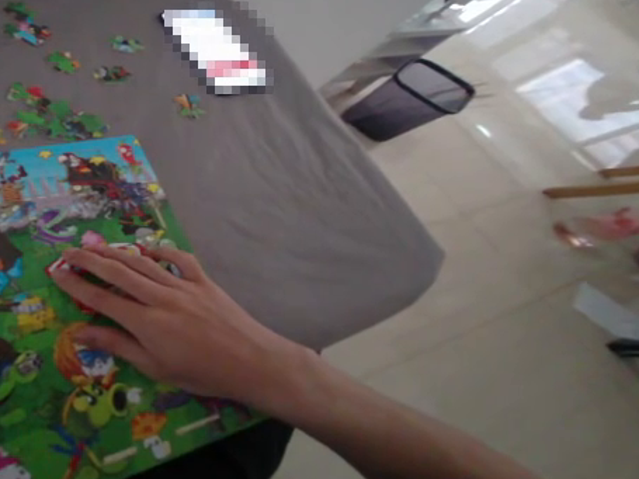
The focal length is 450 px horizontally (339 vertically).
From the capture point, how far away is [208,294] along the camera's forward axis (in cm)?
33.0

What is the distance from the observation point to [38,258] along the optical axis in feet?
1.000

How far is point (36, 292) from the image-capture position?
0.298 m

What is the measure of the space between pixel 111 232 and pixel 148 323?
0.102m

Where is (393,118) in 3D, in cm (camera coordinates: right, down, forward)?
(22.4, -47.6, 148.2)

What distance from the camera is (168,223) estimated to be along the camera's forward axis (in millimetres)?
378

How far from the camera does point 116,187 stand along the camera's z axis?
1.170 ft

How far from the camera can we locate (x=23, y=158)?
31.4cm

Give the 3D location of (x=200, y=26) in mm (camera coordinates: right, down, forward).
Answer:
(-114, -322, 469)

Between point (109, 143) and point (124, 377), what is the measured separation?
237mm

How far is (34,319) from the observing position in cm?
29.2

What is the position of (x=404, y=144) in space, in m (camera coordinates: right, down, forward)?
(0.269, -0.405, 1.640)

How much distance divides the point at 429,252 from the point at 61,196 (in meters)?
0.347

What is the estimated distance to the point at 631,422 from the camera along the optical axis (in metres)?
1.578

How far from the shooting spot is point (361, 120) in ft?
4.990
